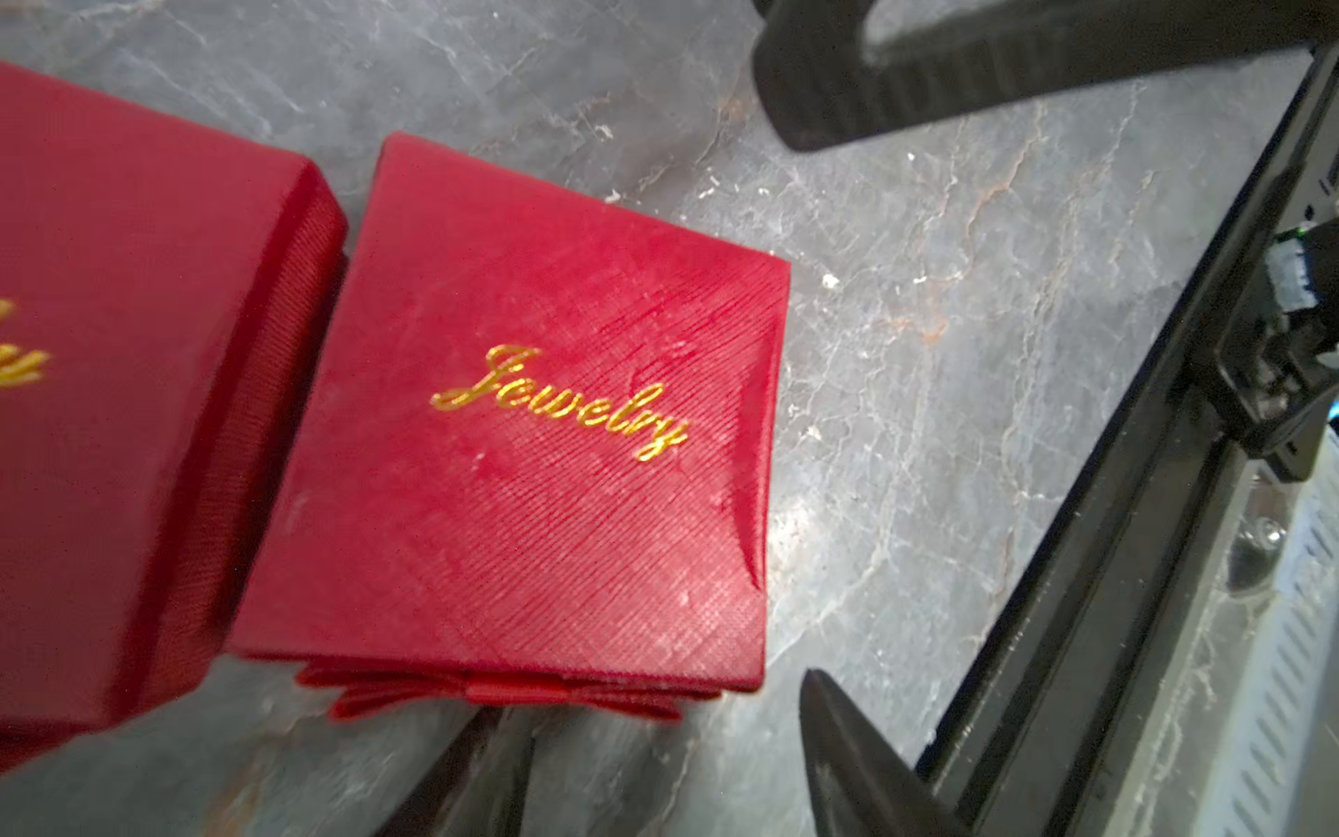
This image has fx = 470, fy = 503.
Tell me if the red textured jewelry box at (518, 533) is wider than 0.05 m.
Yes

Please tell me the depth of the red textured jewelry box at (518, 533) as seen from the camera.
About 0.079 m

